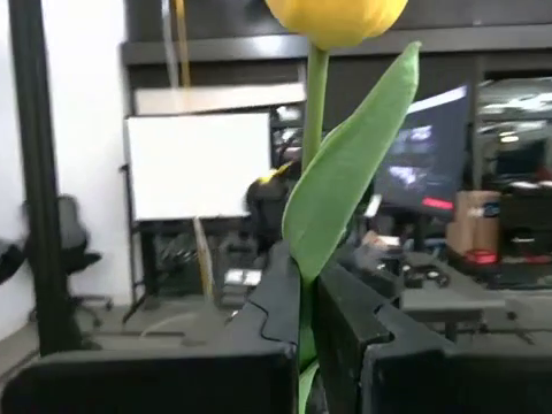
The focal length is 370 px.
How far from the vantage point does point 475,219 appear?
2.089 meters

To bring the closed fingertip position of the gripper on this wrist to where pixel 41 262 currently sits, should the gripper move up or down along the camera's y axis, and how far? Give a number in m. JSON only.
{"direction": "down", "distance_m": 0.064}

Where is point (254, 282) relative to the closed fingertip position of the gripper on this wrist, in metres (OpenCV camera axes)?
(-0.028, 0.043, 0.196)

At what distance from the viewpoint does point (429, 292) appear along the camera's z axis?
947mm

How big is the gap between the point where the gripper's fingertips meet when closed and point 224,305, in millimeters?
205

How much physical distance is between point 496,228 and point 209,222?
2184mm

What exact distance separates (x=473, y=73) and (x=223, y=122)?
7.574ft

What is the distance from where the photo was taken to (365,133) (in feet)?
0.280

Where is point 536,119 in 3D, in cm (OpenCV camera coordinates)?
(241.4, -81.7, 341.9)

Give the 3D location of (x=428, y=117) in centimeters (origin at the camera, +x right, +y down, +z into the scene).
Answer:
(40.6, -23.8, 99.1)

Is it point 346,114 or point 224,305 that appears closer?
point 224,305

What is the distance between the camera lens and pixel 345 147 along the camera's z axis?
8.7cm

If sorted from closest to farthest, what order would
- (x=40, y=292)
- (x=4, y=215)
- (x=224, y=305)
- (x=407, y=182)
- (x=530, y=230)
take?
(x=224, y=305)
(x=40, y=292)
(x=407, y=182)
(x=530, y=230)
(x=4, y=215)

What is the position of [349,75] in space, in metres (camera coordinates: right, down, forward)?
(0.670, -1.209, 3.416)

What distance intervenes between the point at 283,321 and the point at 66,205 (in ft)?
12.730

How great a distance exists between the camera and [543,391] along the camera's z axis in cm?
3.5

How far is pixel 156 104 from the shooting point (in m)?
3.607

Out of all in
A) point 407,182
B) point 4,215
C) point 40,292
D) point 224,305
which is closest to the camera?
point 224,305

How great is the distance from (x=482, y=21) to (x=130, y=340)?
13.130 feet

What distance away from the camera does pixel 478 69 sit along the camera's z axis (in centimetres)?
337.2

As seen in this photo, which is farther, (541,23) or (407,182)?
(541,23)

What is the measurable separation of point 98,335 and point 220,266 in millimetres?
3180

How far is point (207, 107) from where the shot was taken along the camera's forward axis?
361.2cm

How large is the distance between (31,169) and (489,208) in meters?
2.170

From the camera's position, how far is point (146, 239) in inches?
138.47

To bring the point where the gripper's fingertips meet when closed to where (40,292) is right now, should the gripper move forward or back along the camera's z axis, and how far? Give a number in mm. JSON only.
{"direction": "forward", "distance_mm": 443}
